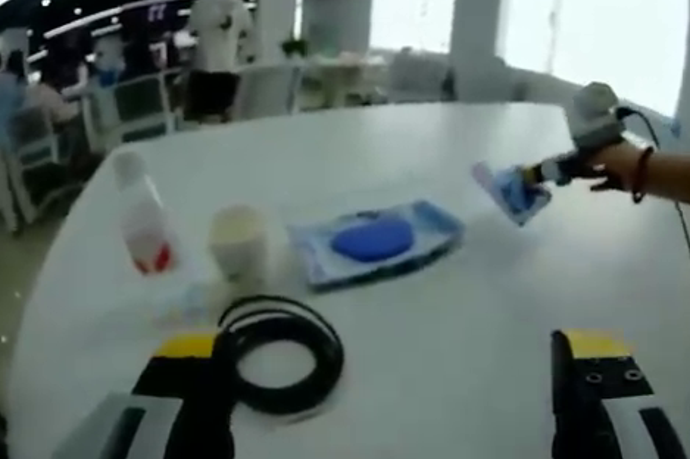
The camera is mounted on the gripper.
Guess the length of the blue disc at pixel (381, 239).
Answer: It comes to about 0.104 meters.
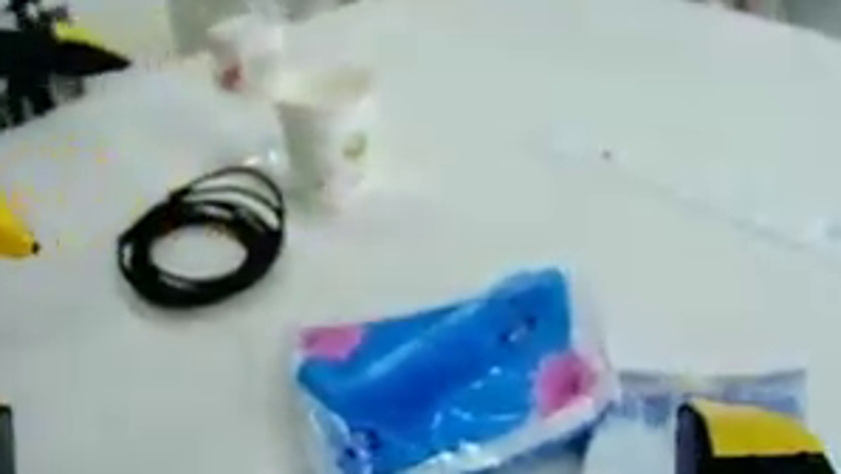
Guess the length of the paper cup at pixel (323, 105).
Answer: It comes to about 0.088 meters.
